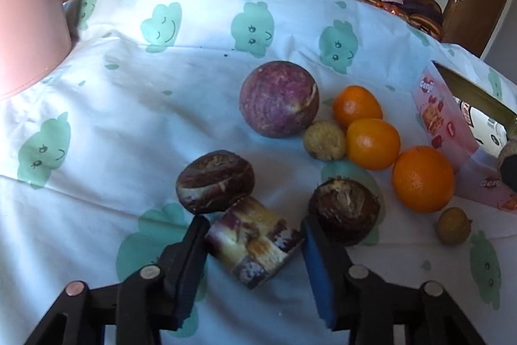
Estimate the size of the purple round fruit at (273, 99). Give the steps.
Physical span ≈ 4.8 cm
Endpoints: (239, 99), (319, 99)
Apparent span = 319 − 239 = 80 px
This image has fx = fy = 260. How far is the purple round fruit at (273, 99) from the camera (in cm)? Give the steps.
Depth = focal length × physical span / apparent span = 260 × 4.8 / 80 = 15.6 cm
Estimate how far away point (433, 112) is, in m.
0.205
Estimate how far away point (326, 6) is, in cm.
24.2
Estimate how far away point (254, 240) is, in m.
0.095
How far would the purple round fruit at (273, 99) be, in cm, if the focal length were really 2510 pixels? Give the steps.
Depth = focal length × physical span / apparent span = 2510 × 4.8 / 80 = 150.6 cm
